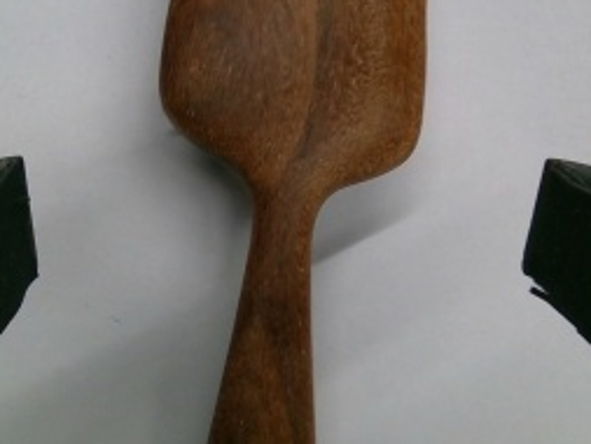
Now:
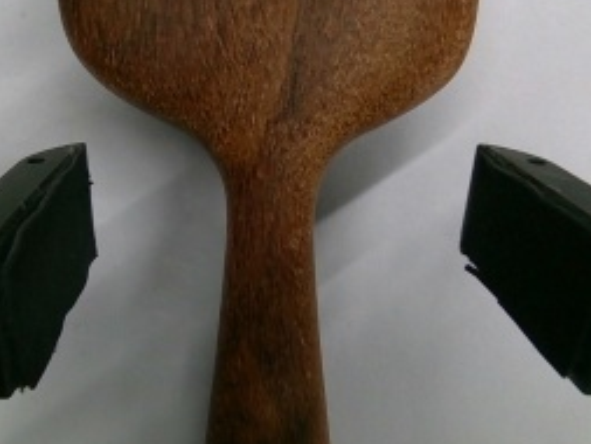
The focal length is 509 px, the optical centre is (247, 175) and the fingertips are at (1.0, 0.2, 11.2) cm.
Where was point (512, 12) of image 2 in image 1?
[445, 144]
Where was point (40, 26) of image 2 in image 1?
[125, 105]
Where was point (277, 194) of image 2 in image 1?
[290, 209]
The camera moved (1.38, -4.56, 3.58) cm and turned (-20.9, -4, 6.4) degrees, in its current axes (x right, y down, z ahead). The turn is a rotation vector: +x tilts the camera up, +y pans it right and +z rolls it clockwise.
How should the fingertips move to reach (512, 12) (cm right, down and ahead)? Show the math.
Match in image 1: (445, 144)
Lens distortion: small
With the camera's turn undone = (445, 144) rotated by (20.9, 4, -6.4) degrees = (495, -88)
Disparity in y = -88 - 12 = -100 px
Pixels from centre = -88 - 175 = -263 px
Depth = (focal length × move down - pixels from centre × move ahead) / disparity = (509 × (-4.56) - (-263) × 3.58) / (-100) = (-2321.04 - (-941.54)) / (-100) = -1379.5 / (-100) = 13.8 cm
Right of the camera = (x - centre x) × depth / focal length = (512 - 247) × 13.8 / 509 = 7.2 cm
Down from the camera = (y - centre y) × depth / focal length = (12 - 175) × 13.8 / 509 = -4.4 cm
Offset = (right, down, depth) - fingertips = (7.2, -4.4, 13.8) - (1.0, 0.2, 11.2) = (6.2, -4.6, 2.6) cm
Between the fingers? no
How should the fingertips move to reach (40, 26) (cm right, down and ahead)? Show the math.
Match in image 1: (125, 105)
Lens distortion: small
With the camera's turn undone = (125, 105) rotated by (20.9, 4, -6.4) degrees = (131, -86)
Disparity in y = -86 - 26 = -112 px
Pixels from centre = -86 - 175 = -261 px
Depth = (focal length × move down - pixels from centre × move ahead) / disparity = (509 × (-4.56) - (-261) × 3.58) / (-112) = (-2321.04 - (-934.38)) / (-112) = -1386.66 / (-112) = 12.4 cm
Right of the camera = (x - centre x) × depth / focal length = (40 - 247) × 12.4 / 509 = -5.0 cm
Down from the camera = (y - centre y) × depth / focal length = (26 - 175) × 12.4 / 509 = -3.6 cm
Offset = (right, down, depth) - fingertips = (-5.0, -3.6, 12.4) - (1.0, 0.2, 11.2) = (-6.0, -3.8, 1.2) cm
Between the fingers? no
